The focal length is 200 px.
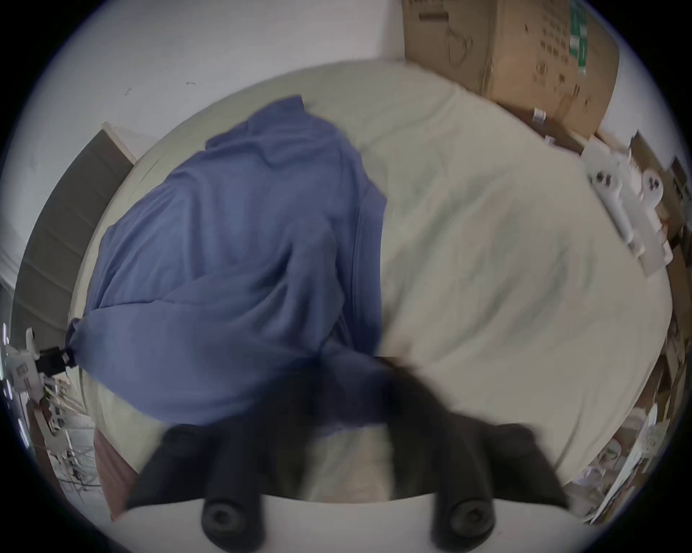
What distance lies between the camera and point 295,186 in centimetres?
17.4

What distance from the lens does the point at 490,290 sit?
0.114 m

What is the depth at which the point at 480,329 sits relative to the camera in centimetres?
10.6

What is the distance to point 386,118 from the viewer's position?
21.3 cm

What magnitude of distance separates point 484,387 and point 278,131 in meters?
0.332

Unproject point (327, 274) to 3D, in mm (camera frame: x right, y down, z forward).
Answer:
(-12, -2, 136)

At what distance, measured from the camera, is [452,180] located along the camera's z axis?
15.5 centimetres

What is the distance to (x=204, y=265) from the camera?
0.157 m

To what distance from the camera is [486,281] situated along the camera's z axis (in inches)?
4.60

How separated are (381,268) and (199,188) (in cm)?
22.8

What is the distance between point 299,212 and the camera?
0.162 m

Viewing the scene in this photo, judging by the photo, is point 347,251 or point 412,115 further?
point 412,115

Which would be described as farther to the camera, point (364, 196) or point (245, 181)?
point (245, 181)

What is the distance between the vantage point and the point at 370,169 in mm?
172

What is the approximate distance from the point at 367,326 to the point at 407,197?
10.6cm

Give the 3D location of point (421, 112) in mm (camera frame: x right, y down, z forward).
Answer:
(108, -235, 216)

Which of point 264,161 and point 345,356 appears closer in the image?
point 345,356

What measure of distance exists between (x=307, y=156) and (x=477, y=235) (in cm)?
17.5

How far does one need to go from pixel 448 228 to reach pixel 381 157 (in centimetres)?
9.9

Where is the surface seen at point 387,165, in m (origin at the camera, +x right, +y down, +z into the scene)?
(0.039, -0.105, 0.171)

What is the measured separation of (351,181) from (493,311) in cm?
15.1

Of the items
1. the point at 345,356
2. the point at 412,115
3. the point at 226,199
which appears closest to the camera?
the point at 345,356

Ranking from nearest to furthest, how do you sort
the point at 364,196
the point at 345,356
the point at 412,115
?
the point at 345,356
the point at 364,196
the point at 412,115
